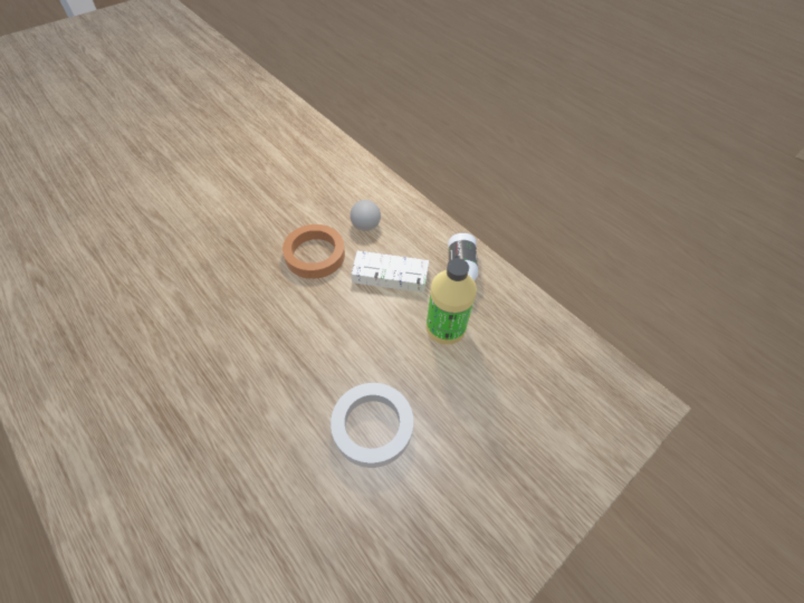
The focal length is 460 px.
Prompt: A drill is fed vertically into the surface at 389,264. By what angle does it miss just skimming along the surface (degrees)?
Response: 90

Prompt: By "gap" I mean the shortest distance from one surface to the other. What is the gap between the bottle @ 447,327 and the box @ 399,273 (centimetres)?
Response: 4.3

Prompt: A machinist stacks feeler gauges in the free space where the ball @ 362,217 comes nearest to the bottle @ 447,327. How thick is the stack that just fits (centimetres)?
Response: 19.8

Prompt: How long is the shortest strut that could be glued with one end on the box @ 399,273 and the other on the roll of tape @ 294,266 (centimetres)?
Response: 2.4

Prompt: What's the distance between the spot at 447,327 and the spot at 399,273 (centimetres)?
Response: 14.3

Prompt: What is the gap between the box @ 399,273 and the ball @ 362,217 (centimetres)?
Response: 5.4

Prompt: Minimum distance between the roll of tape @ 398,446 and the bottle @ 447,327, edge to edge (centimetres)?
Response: 11.2

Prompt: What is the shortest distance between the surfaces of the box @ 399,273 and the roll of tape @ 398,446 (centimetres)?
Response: 18.7

